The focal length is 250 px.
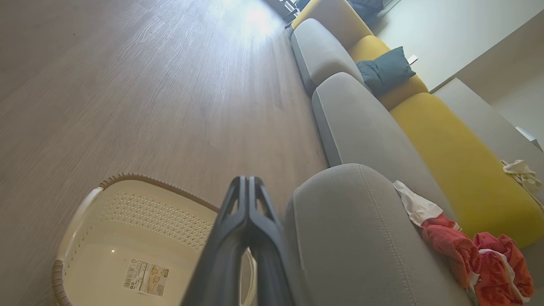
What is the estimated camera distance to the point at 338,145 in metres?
1.347

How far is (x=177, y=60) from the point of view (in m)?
0.971

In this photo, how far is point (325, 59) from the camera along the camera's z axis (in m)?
1.859

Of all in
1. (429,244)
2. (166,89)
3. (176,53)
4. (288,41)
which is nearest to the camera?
(429,244)

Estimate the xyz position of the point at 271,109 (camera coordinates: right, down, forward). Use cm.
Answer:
(-0.5, -23.3, 131.9)

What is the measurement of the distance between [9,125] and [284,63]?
181.9 cm

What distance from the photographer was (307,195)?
2.420ft

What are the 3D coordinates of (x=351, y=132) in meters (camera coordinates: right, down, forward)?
(0.413, -0.105, 1.324)

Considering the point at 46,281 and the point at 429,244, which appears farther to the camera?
the point at 429,244

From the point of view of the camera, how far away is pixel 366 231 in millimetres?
560

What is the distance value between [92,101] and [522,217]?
1698 millimetres

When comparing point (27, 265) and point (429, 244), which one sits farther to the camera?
point (429, 244)

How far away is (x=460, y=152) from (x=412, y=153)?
291 mm

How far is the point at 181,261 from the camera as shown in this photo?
0.518 metres

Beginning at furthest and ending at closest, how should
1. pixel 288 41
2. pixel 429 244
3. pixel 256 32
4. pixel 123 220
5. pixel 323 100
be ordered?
pixel 288 41, pixel 256 32, pixel 323 100, pixel 429 244, pixel 123 220

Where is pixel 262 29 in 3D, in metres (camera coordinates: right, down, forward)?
(-0.086, -1.078, 2.148)

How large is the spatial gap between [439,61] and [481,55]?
11.27 inches

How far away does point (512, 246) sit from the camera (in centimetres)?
58.8

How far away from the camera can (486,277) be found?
1.775 feet

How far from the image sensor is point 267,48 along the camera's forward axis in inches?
76.02

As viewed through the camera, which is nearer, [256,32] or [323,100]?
[323,100]

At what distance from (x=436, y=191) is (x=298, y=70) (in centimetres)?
142.2

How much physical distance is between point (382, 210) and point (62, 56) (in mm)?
907
